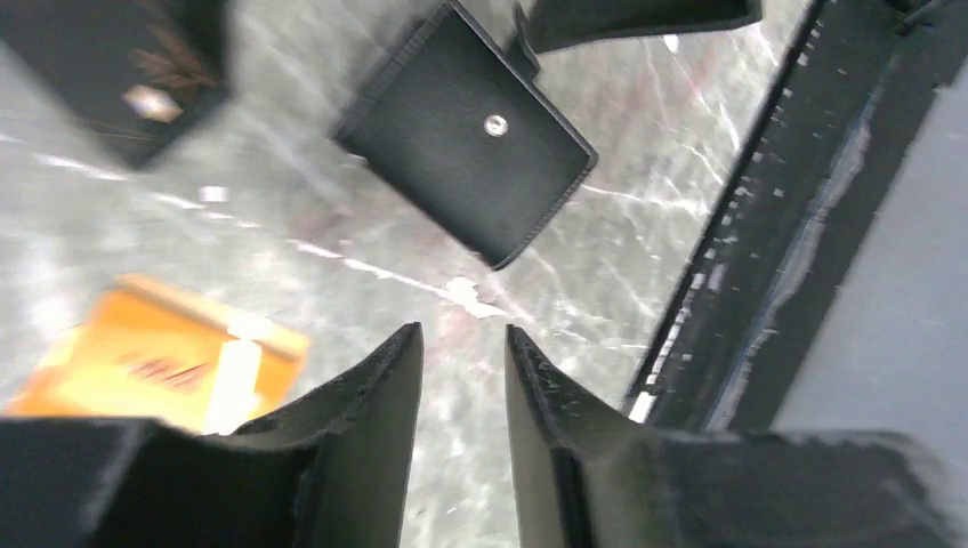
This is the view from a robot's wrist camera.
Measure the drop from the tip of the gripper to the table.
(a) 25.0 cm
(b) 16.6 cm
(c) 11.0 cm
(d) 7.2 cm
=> c
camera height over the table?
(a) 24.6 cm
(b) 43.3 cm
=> a
